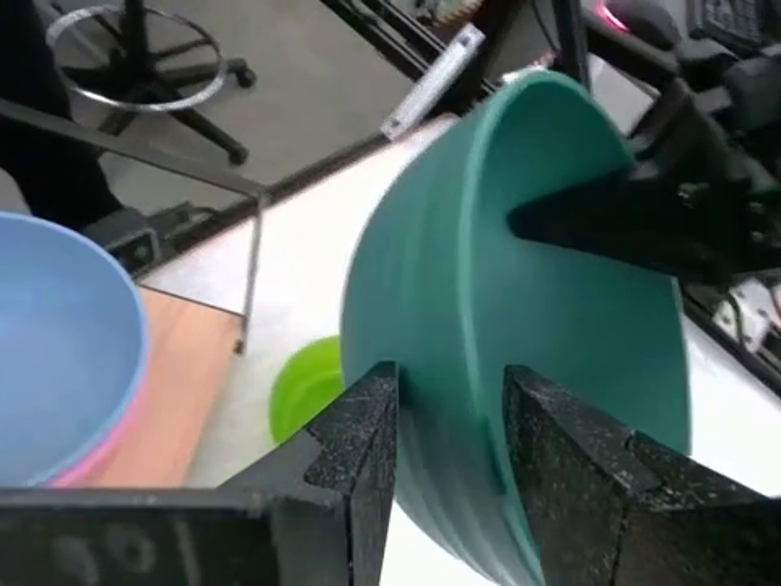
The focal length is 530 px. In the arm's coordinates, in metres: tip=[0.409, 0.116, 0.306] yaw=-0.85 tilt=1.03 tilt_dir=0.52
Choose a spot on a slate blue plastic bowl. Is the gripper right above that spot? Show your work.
Slate blue plastic bowl: at (12, 319)
Spot straight below the gripper: (451, 384)
Error right in the picture ≈ -0.168 m
Error up in the picture ≈ 0.107 m
Picture right, in the arm's axes = (cos(yaw), sin(yaw)) = (cos(-0.85), sin(-0.85)) = (0.660, -0.751)
Picture up, in the arm's axes = (-sin(yaw), cos(yaw)) = (0.751, 0.660)
Move = error right × picture right + error up × picture up = -0.168 × (0.660, -0.751) + 0.107 × (0.751, 0.660) = (-0.031, 0.197) m
Target = tip + move = (0.409, 0.116) + (-0.031, 0.197) = (0.378, 0.313) m
Length of the move = √((-0.031)² + 0.197²) = 0.199 m
Lined up (within 0.02 m)? 0.199 ≥ 0.02, so no
